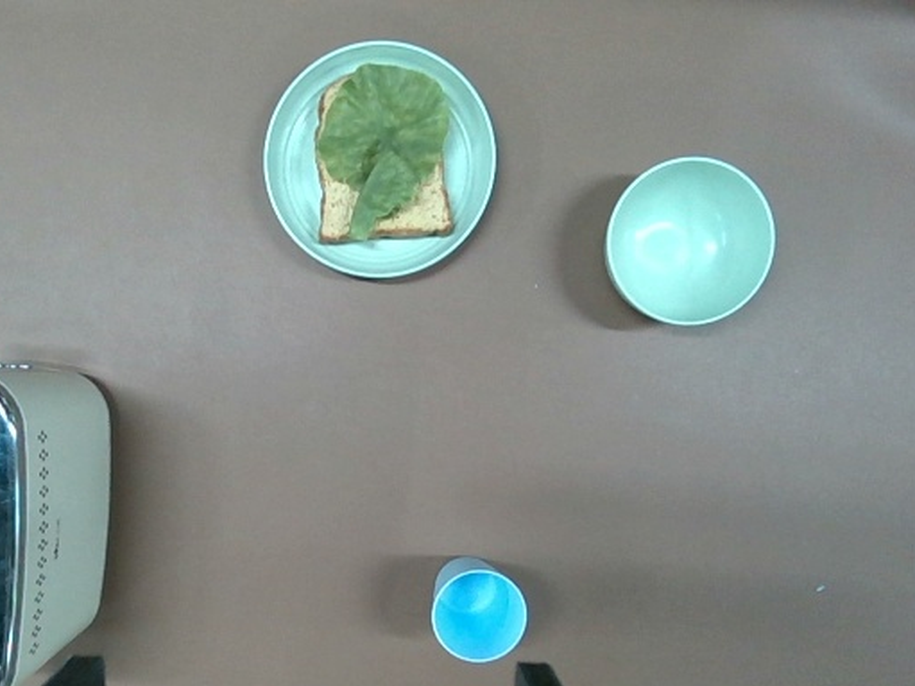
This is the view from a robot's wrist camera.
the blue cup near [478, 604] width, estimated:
8 cm
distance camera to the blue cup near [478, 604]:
62 cm
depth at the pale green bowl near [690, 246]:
60 cm
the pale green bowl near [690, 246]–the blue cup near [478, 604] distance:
36 cm
